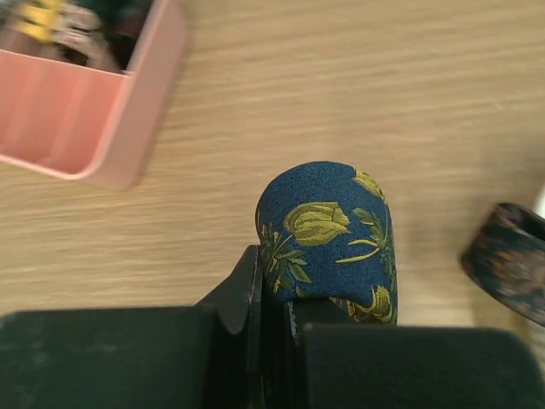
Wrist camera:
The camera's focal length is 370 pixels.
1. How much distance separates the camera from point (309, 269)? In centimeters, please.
Approx. 9.9cm.
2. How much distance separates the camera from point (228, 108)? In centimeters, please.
Approx. 42.9cm.
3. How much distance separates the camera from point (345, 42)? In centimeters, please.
Approx. 42.3cm.
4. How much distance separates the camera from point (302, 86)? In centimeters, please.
Approx. 41.9cm.
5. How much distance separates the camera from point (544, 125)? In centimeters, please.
Approx. 36.2cm.
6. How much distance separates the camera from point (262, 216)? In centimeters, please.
Approx. 12.1cm.
